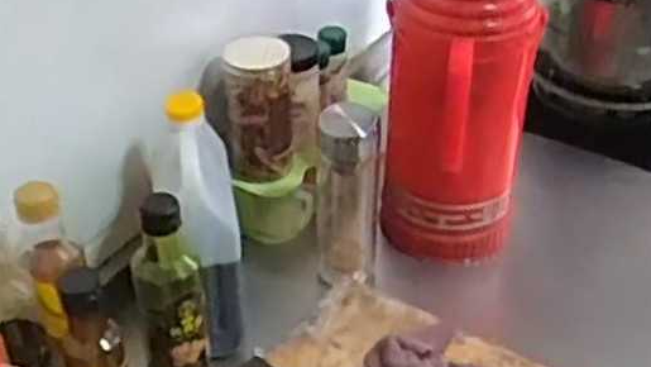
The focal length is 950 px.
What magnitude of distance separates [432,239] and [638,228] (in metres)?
0.37

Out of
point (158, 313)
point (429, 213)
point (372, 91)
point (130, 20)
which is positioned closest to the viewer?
point (158, 313)

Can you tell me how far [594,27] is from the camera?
1185mm

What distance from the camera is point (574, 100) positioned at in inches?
50.90

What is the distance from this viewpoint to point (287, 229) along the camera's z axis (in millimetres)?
1115

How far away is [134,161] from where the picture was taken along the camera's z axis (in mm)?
943

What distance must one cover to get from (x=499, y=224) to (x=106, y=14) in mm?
481

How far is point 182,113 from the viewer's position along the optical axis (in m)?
0.90

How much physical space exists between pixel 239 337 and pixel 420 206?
0.25 metres

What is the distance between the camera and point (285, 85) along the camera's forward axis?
3.446ft

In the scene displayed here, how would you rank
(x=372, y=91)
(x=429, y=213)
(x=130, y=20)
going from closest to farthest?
(x=130, y=20) → (x=429, y=213) → (x=372, y=91)

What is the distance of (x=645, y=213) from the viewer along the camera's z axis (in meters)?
1.28

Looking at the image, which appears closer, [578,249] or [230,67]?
[230,67]

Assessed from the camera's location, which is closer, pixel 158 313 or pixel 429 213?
pixel 158 313

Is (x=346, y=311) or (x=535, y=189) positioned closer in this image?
(x=346, y=311)

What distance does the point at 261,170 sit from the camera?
1.06 metres

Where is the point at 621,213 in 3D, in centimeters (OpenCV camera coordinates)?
(40.3, 4.0, 128.1)

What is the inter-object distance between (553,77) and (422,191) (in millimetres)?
287

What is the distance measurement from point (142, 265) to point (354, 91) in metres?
0.51

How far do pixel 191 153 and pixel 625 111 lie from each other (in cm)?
70.5

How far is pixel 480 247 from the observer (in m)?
1.08

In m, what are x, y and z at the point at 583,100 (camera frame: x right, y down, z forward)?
(0.353, -0.113, 1.290)

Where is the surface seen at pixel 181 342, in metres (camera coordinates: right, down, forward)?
(-0.128, 0.141, 0.844)
